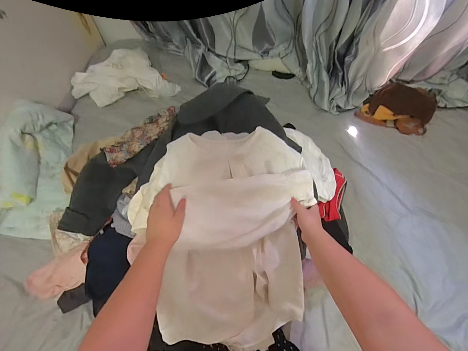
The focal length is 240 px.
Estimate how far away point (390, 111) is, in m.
1.066
